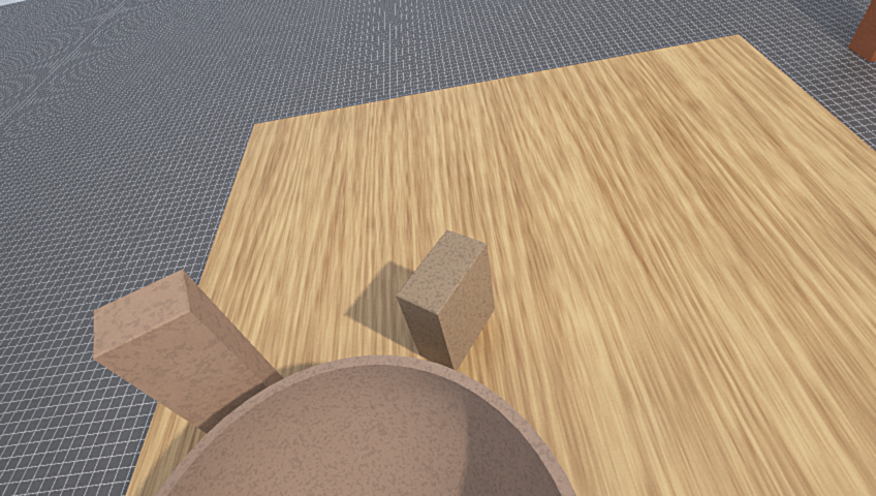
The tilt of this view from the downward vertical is 42°.
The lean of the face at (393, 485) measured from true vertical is 53°.
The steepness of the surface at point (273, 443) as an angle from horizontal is 70°.
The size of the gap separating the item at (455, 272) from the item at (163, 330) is 8 cm.
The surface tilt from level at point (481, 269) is 90°.
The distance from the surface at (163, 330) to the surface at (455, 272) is 14 cm.
